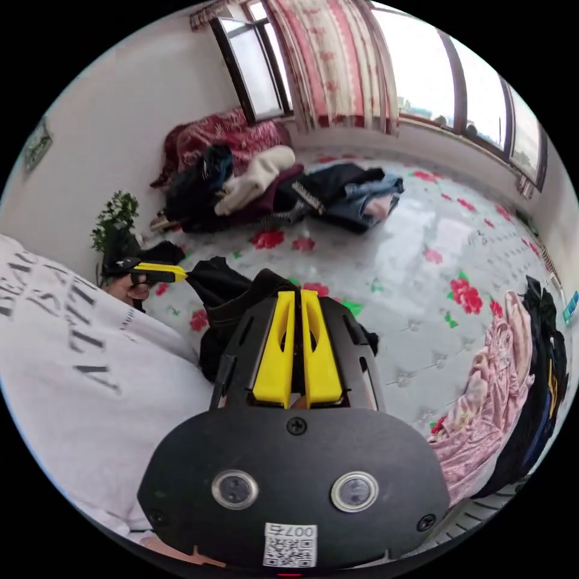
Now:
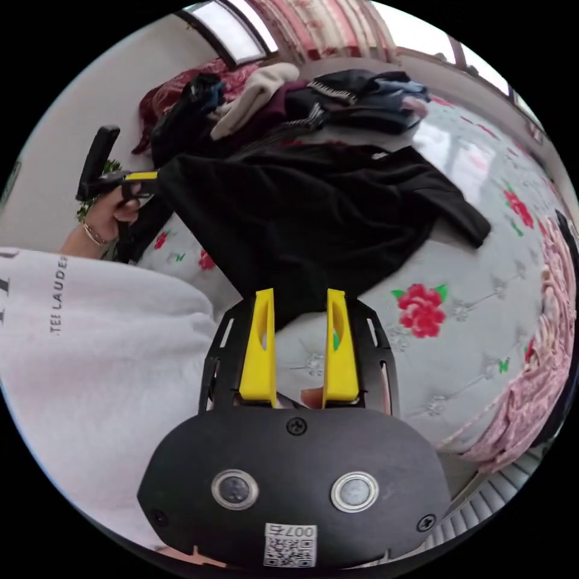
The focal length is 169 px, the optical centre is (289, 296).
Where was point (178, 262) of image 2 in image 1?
[176, 316]
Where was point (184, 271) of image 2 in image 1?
[180, 327]
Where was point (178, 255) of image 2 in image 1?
[175, 310]
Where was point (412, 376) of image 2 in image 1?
hidden
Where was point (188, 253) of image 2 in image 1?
[183, 311]
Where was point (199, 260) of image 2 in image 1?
[190, 321]
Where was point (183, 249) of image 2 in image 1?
[179, 307]
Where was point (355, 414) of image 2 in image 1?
on the gripper
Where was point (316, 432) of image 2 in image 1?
on the gripper
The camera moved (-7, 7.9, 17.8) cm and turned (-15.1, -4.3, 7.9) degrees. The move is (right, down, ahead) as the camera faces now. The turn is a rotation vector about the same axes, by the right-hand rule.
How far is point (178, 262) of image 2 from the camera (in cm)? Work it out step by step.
Match in image 1: (176, 316)
Lens distortion: too large to triangulate
Depth: about 43.0 cm
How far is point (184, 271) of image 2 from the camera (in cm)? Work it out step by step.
Match in image 1: (180, 327)
Lens distortion: too large to triangulate
Depth: about 40.6 cm
